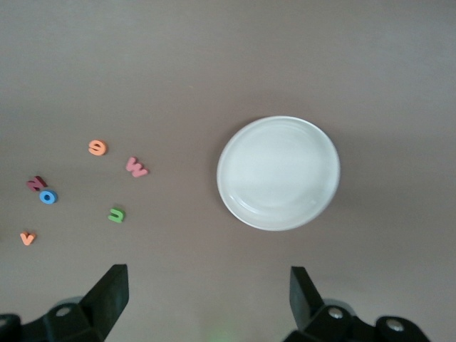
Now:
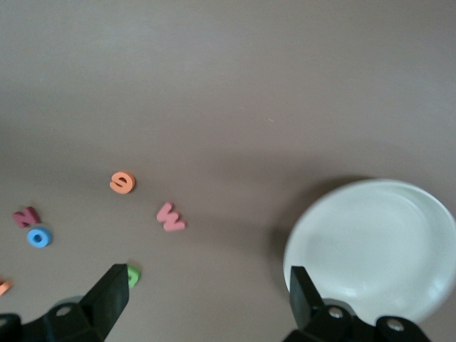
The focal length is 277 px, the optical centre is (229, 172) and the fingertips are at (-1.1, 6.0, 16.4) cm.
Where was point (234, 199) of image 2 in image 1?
[177, 147]
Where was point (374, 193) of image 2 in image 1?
[270, 127]
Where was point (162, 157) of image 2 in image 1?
[121, 125]
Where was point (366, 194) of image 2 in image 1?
[266, 129]
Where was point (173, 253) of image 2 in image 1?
[143, 193]
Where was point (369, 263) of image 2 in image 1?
[278, 180]
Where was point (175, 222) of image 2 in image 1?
[140, 170]
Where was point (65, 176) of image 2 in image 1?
[57, 149]
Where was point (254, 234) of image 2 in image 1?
[196, 170]
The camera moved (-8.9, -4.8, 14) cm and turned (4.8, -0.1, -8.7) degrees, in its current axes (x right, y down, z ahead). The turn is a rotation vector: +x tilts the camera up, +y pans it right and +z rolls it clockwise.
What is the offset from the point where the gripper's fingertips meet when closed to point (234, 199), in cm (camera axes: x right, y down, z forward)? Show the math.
Match in image 1: (177, 147)
Lens distortion: small
With the camera's turn undone = (177, 147) rotated by (-4.8, 0.1, 8.7) degrees = (180, 163)
Disparity in x = 180 − 234 = -54 px
Pixels from centre = 180 − 229 = -49 px
Depth = (focal length × move right − pixels from centre × move ahead) / disparity = (277 × (-8.9) − (-49) × 14) / (-54) = (-2465.3 − (-686)) / (-54) = -1779.3 / (-54) = 32.9 cm
Right of the camera = (x − centre x) × depth / focal length = (234 − 229) × 32.9 / 277 = 0.6 cm
Down from the camera = (y − centre y) × depth / focal length = (199 − 172) × 32.9 / 277 = 3.2 cm
From the fingertips = (right, down, depth) − fingertips = (0.6, 3.2, 32.9) − (-1.1, 6.0, 16.4) = (1.7, -2.8, 16.5) cm
Would the fingertips close on that exact spot? no
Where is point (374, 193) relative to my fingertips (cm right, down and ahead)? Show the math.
Match in image 1: (270, 127)
Lens distortion: small
With the camera's turn undone = (270, 127) rotated by (-4.8, 0.1, 8.7) degrees = (275, 157)
Disparity in x = 275 − 374 = -99 px
Pixels from centre = 275 − 229 = 46 px
Depth = (focal length × move right − pixels from centre × move ahead) / disparity = (277 × (-8.9) − 46 × 14) / (-99) = (-2465.3 − 644) / (-99) = -3109.3 / (-99) = 31.4 cm
Right of the camera ≈ 16.6 cm
Down from the camera ≈ 2.4 cm
From the fingertips = (right, down, depth) − fingertips = (16.6, 2.4, 31.4) − (-1.1, 6.0, 16.4) = (17.7, -3.6, 15.0) cm
Would the fingertips close on that exact spot? no
